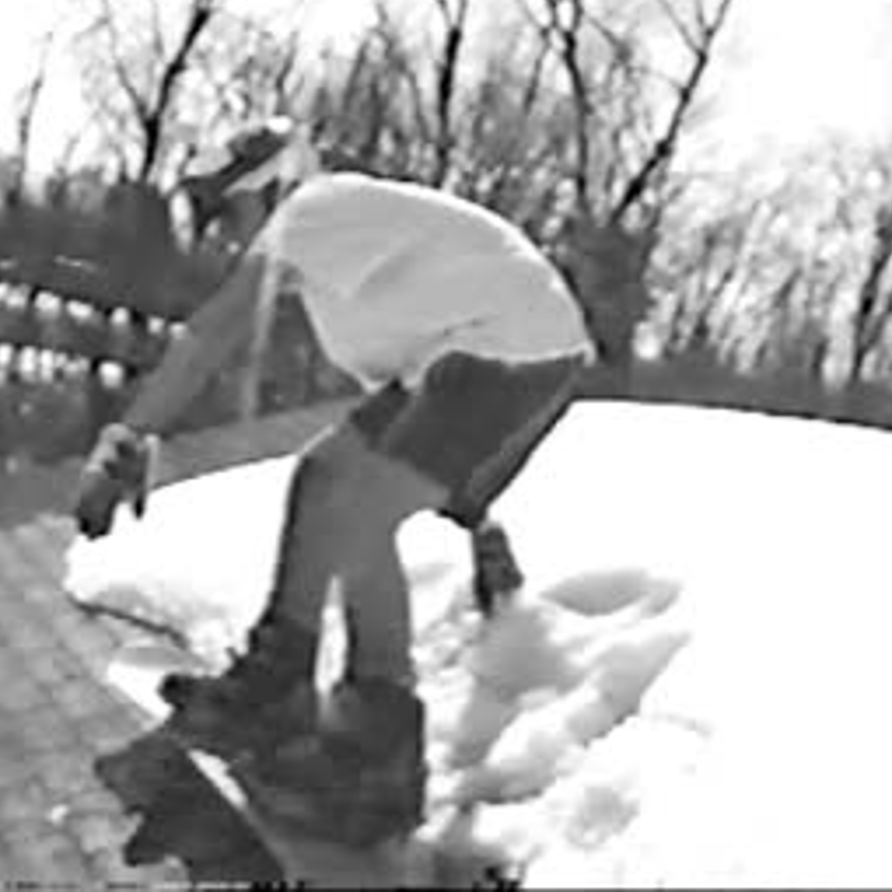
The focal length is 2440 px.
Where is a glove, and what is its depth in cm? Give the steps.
Location: (113, 477)
Opposite edges: (85, 536), (134, 432)
Span in pixels = √((134 − 85)² + (536 − 432)²) = 115 px
Physical span ≈ 20.2 cm
Depth = focal length × physical span / span in pixels = 2440 × 20.2 / 115 = 428.6 cm
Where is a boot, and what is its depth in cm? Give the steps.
Location: (351, 767)
Opposite edges: (274, 816), (425, 718)
Span in pixels = √((425 − 274)² + (816 − 718)²) = 180 px
Physical span ≈ 29.7 cm
Depth = focal length × physical span / span in pixels = 2440 × 29.7 / 180 = 402.6 cm
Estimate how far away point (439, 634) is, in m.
4.500
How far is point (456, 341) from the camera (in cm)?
429.9
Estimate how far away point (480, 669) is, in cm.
438.3
